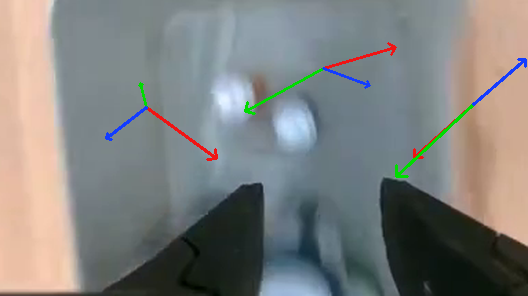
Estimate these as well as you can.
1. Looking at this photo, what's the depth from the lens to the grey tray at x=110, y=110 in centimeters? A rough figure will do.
20 cm
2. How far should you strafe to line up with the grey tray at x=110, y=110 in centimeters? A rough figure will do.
left: 8 cm
